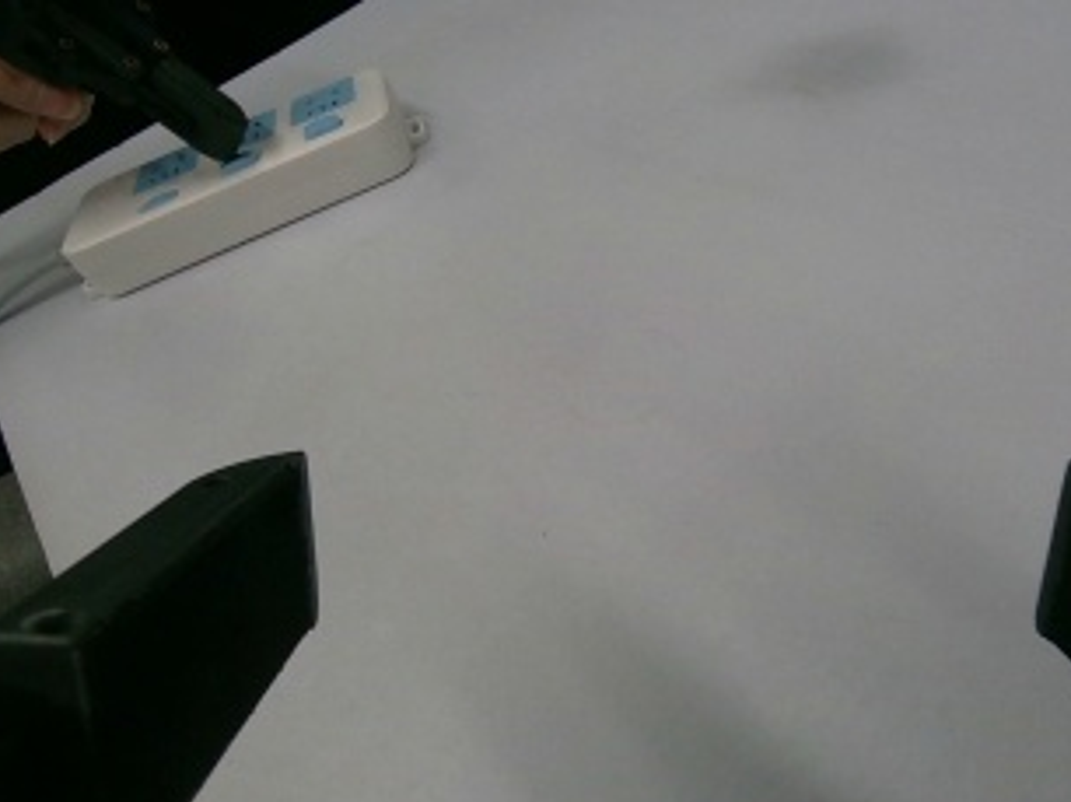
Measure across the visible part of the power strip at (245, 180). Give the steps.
True size ≈ 17.0 cm
Edge pixels: (69, 258), (408, 109)
Apparent size = √((408 - 69)² + (258 - 109)²) = 370 px
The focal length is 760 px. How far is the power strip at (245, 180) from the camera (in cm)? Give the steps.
Distance from the camera = focal length · true size / apparent size = 760 · 17.0 / 370 = 34.9 cm
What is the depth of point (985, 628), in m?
0.15
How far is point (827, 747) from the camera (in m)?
0.15
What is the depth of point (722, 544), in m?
0.18
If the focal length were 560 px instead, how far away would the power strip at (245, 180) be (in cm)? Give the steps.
Distance from the camera = focal length · true size / apparent size = 560 · 17.0 / 370 = 25.7 cm
